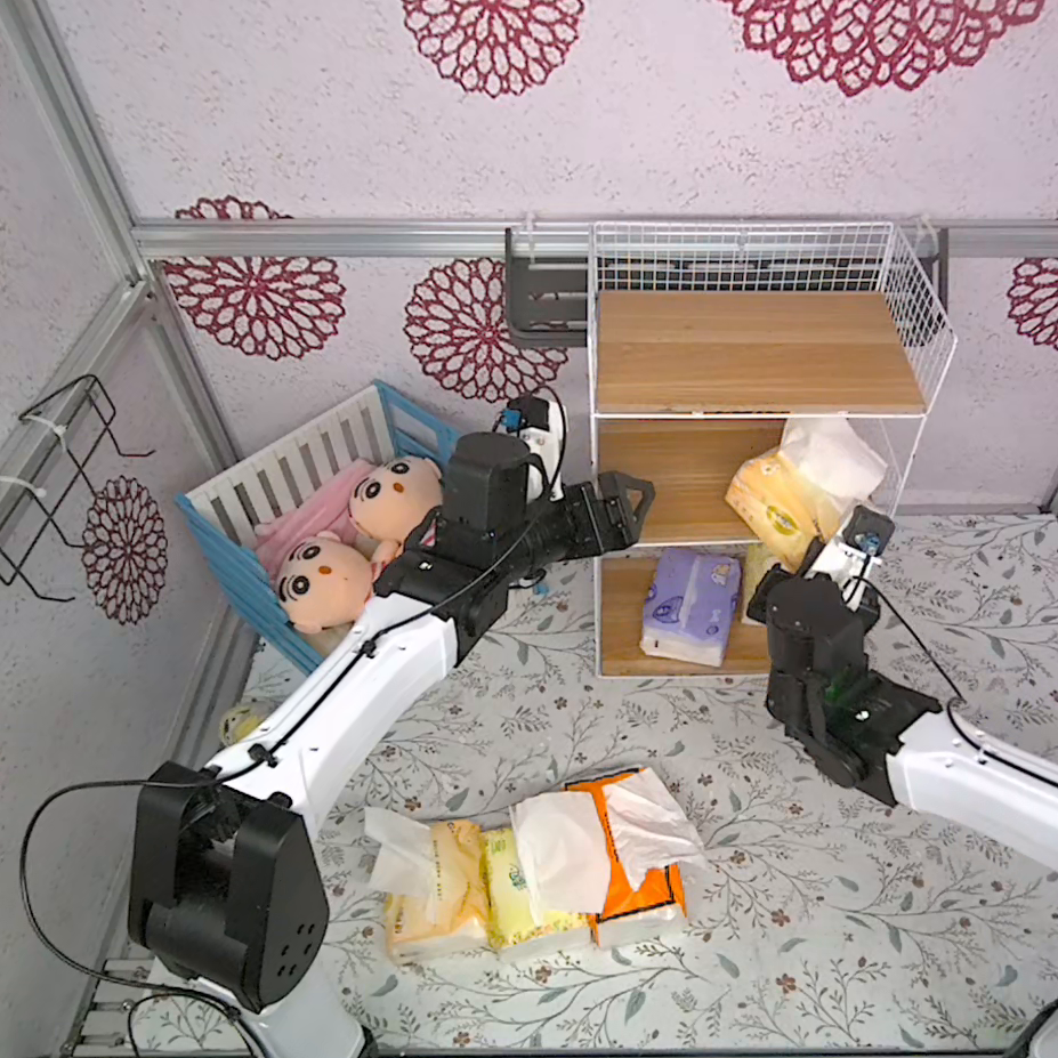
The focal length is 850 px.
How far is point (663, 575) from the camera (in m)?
1.099
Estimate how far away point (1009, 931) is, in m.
0.864
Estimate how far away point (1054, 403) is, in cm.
115.5
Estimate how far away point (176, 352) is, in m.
1.036
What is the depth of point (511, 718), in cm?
102.5
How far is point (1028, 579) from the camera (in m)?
1.166
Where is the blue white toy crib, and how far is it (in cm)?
(231, 508), 100.6 cm
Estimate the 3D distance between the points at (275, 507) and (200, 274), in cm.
28.2
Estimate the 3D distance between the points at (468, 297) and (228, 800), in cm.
73.2
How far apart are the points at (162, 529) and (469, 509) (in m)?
0.627
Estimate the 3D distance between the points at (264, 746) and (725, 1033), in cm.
54.8
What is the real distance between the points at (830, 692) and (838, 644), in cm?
4.8
